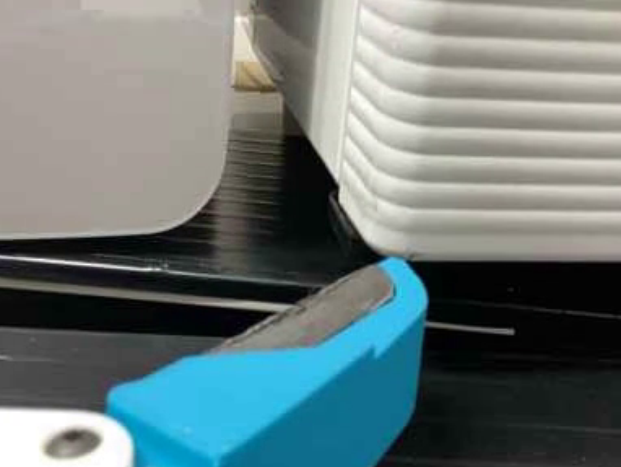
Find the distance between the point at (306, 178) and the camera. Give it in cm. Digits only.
38.1
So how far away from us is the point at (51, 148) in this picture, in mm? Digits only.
256
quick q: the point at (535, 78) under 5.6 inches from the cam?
No.
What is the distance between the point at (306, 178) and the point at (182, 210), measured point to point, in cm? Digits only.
11.5
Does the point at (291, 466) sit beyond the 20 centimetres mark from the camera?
No.
